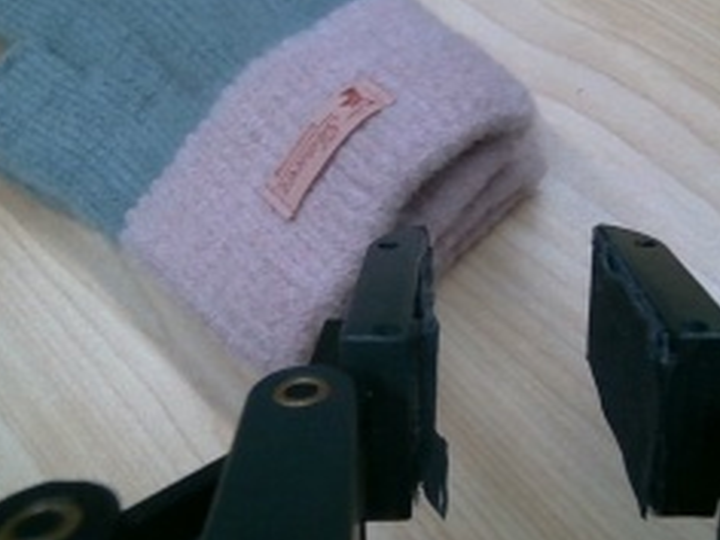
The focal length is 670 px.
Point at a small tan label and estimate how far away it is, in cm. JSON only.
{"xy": [327, 147], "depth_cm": 12.8}
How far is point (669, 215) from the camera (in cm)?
16.4
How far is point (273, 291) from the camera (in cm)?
12.4
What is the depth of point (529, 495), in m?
0.142
